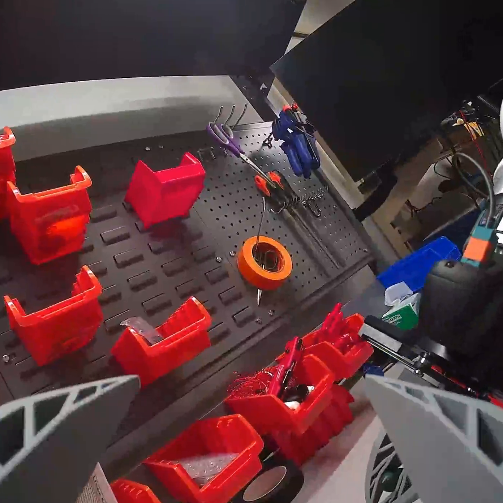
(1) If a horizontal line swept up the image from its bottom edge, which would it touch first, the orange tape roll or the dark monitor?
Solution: The orange tape roll.
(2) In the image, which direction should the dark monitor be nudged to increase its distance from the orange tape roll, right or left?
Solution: Right.
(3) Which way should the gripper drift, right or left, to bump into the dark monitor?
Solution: Right.
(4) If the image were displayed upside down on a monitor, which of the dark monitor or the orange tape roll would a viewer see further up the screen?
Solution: The orange tape roll.
